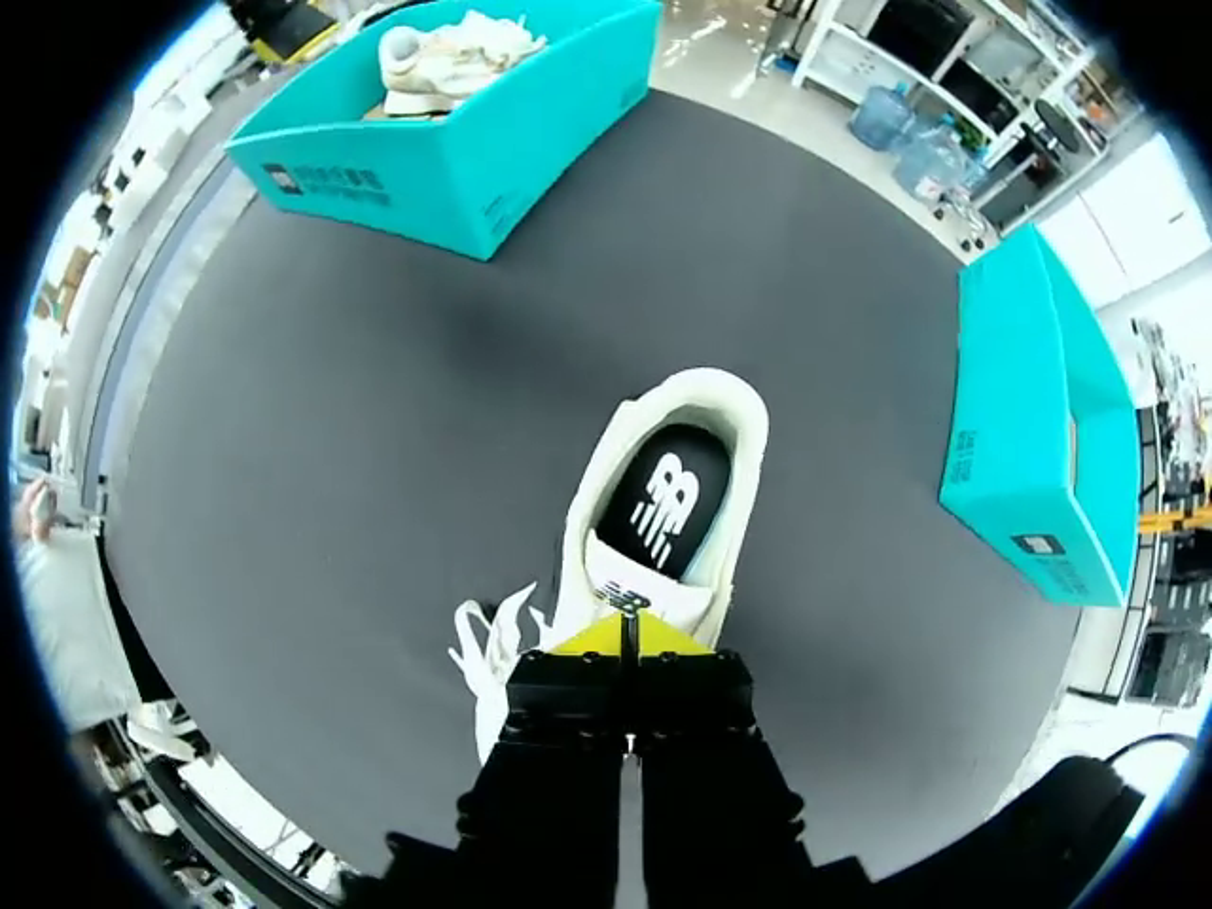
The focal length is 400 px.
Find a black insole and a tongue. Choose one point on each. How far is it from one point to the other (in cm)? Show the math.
Black insole: at (658, 516), depth ≈ 21.7 cm
Tongue: at (620, 582), depth ≈ 14.8 cm
Gap in the image plane ≈ 2.5 cm
Depth gap = 21.7 − 14.8 = 6.9 cm
Distance = √(gap in the image plane² + depth gap²) = √(2.5² + 6.9²) = 7.3 cm
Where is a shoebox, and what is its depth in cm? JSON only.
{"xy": [451, 180], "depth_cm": 17.3}
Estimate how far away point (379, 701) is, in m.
0.220
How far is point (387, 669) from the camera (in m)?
0.224
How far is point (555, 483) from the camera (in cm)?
25.2
